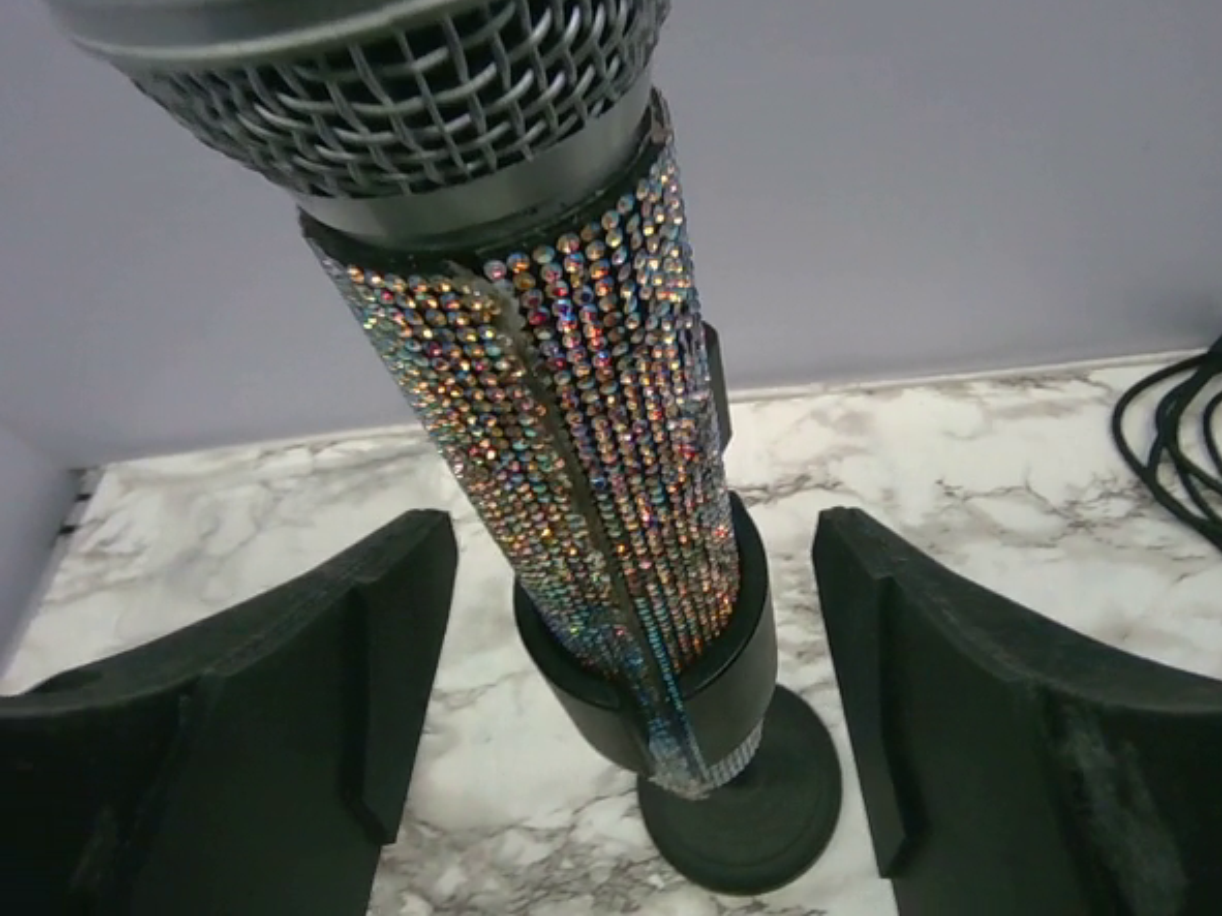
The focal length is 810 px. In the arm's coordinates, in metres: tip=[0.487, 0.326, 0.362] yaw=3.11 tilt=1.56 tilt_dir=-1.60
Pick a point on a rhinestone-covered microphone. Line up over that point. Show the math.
Rhinestone-covered microphone: pixel (548, 379)
Where the gripper would land: (779, 875)
Error right in the image ~ 0.006 m (measured parallel to the ground, though from here the point appears left of the landing spot)
Error up in the image ~ -0.021 m (measured parallel to the ground, though from here the point appears above the landing spot)
Image right, in the arm's axes = (cos(yaw), sin(yaw)) = (cos(3.11), sin(3.11)) = (-1.000, 0.032)
Image up, in the arm's axes = (-sin(yaw), cos(yaw)) = (-0.032, -1.000)
Move = error right * image right + error up * image up = 0.006 * (-1.000, 0.032) + (-0.021) * (-0.032, -1.000) = (-0.005, 0.021) m
Target = tip + move = (0.487, 0.326) + (-0.005, 0.021) = (0.482, 0.347) m
Distance to move = sqrt((-0.005)**2 + 0.021**2) = 0.022 m
Lined up already (within 0.02 m)? 0.022 >= 0.02, so no
